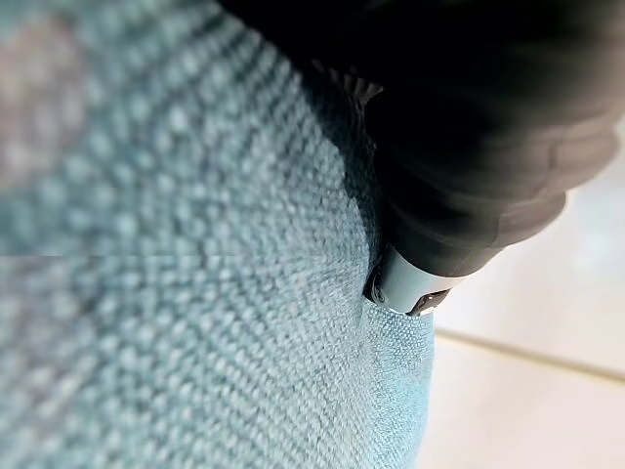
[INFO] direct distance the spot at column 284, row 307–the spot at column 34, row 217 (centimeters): 5
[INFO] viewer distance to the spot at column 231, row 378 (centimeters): 6
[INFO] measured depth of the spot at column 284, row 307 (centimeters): 7
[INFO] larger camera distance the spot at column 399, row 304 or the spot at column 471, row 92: spot at column 399, row 304
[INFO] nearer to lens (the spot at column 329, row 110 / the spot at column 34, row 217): spot at column 34, row 217
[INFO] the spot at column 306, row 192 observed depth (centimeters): 7
